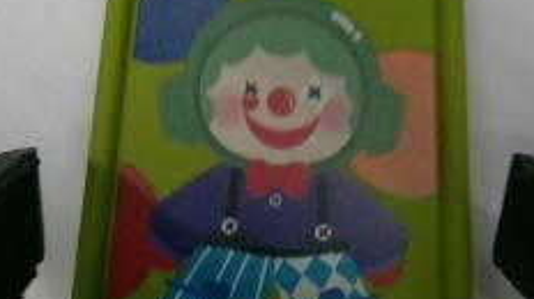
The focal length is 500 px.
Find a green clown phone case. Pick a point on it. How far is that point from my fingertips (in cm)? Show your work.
Where the fingertips would meet: at (258, 169), depth ≈ 11.2 cm
Green clown phone case: at (270, 288), depth ≈ 9.5 cm
Forward = object depth - fingertip depth = 9.5 - 11.2 = -1.7 cm
Right of the fingertips ≈ 0.1 cm
Down from the fingertips ≈ 2.2 cm
Distance = sqrt(forward^2 + right^2 + down^2) = sqrt((-1.7)^2 + 0.1^2 + 2.2^2) = 2.8 cm
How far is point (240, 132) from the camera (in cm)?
10.2
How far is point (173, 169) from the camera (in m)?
0.101
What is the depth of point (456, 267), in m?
0.092
